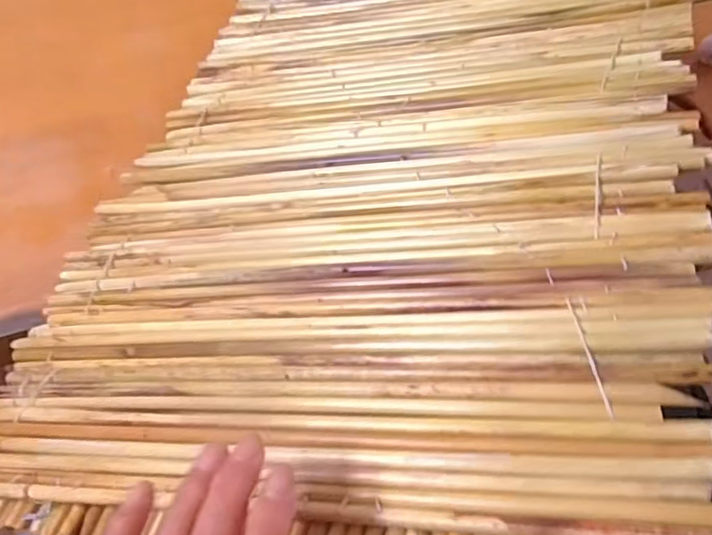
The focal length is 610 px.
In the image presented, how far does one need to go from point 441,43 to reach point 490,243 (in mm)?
221

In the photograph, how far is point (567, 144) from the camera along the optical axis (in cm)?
36.5

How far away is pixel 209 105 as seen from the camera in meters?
0.54

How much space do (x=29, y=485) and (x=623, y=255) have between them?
1.129 ft

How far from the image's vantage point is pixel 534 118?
390 mm

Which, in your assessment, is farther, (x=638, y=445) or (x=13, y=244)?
(x=13, y=244)

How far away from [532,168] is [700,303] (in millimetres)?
134

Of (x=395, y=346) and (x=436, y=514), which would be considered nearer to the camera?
(x=436, y=514)

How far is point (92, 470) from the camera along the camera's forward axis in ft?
1.13

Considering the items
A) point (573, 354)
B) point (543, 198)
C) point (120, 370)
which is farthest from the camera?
point (120, 370)

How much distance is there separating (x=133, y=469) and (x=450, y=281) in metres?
0.19

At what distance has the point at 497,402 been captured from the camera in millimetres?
272

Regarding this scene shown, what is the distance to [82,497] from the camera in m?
0.34

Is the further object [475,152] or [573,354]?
[475,152]

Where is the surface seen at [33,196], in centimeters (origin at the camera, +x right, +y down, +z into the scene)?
(-27.2, -6.0, 56.3)

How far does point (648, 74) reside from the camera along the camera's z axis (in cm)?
37.8

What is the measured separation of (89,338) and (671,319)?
35.1 centimetres

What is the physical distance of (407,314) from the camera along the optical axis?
327 millimetres

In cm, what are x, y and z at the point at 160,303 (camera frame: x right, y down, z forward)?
(-12.4, 2.4, 41.1)

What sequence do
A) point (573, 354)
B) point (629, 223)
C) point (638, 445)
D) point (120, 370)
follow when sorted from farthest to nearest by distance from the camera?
1. point (120, 370)
2. point (629, 223)
3. point (573, 354)
4. point (638, 445)

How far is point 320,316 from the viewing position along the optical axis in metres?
0.35

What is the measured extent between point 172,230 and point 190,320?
0.305ft

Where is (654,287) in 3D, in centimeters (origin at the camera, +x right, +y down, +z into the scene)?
(14.2, 1.0, 27.8)
